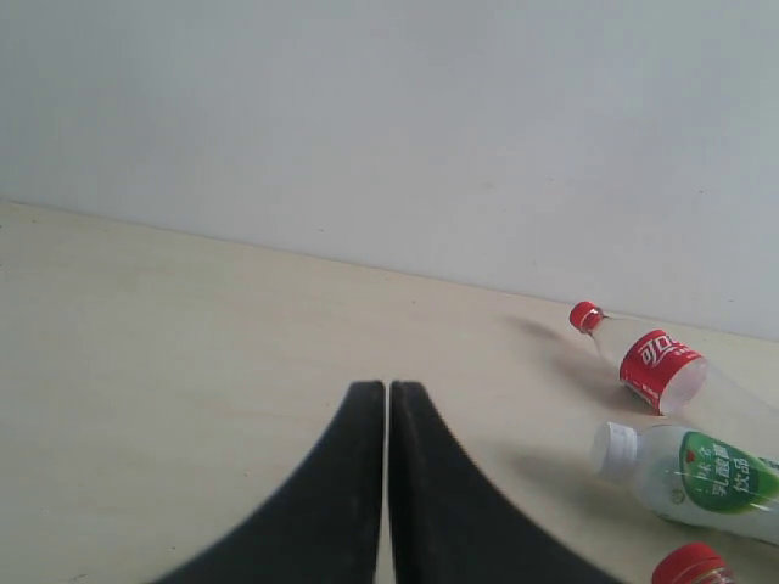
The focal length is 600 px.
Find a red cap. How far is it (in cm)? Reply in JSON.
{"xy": [694, 560], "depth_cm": 32.8}
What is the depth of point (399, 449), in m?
0.091
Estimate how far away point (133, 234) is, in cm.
66.0
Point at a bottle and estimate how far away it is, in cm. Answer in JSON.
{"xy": [688, 475], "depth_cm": 37.8}
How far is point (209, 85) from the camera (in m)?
0.604
